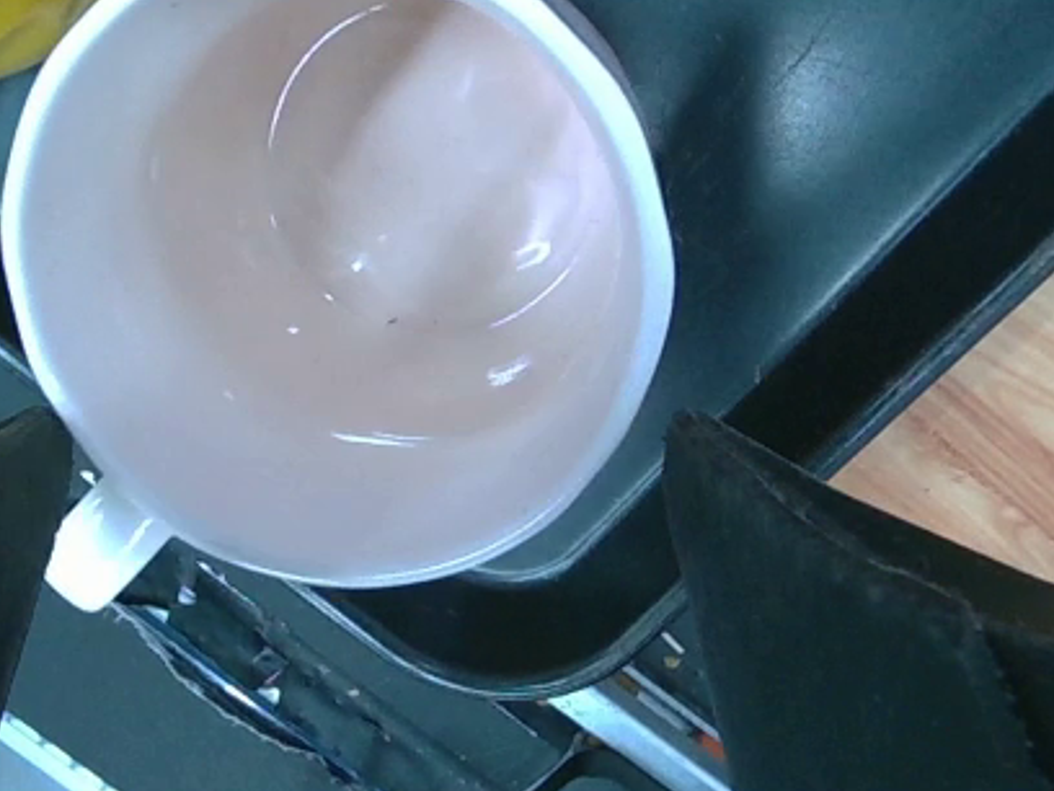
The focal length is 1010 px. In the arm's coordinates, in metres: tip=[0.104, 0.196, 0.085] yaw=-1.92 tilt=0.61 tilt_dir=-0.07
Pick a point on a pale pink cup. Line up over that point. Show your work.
Pale pink cup: pixel (342, 443)
Going straight down, the gripper lands at: (415, 344)
Offset right in the image ~ -0.008 m
Offset up in the image ~ -0.008 m
Image right, in the arm's axes = (cos(yaw), sin(yaw)) = (cos(-1.92), sin(-1.92)) = (-0.342, -0.940)
Image up, in the arm's axes = (-sin(yaw), cos(yaw)) = (0.940, -0.342)
Move = offset right * image right + offset up * image up = -0.008 * (-0.342, -0.940) + (-0.008) * (0.940, -0.342) = (-0.005, 0.010) m
Goal = tip + move = (0.104, 0.196) + (-0.005, 0.010) = (0.099, 0.206) m
Distance to move = sqrt((-0.005)**2 + 0.010**2) = 0.011 m
Lined up before moving (within 0.02 m)? 0.011 < 0.02, so yes
